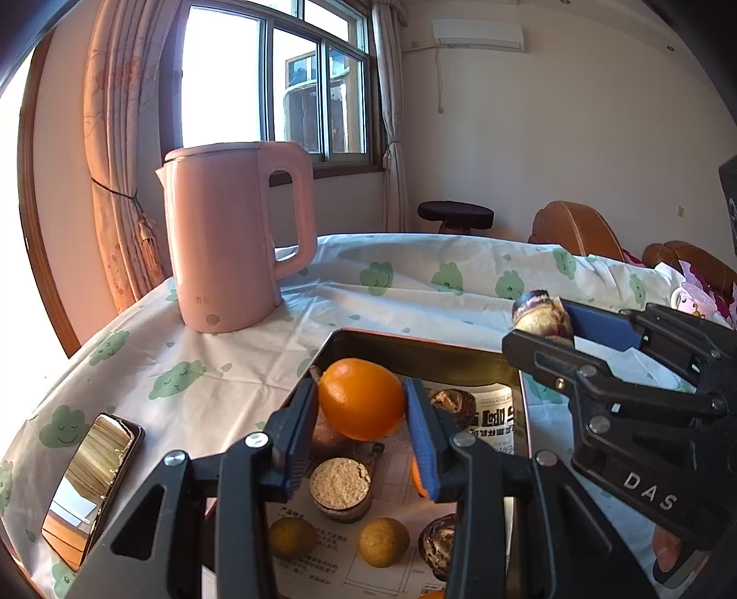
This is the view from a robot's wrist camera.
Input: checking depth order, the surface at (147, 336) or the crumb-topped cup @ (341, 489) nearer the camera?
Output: crumb-topped cup @ (341, 489)
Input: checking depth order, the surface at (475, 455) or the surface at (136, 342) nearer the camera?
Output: surface at (475, 455)
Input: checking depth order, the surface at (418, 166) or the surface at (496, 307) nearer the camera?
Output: surface at (496, 307)
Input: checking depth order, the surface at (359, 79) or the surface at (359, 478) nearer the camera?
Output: surface at (359, 478)
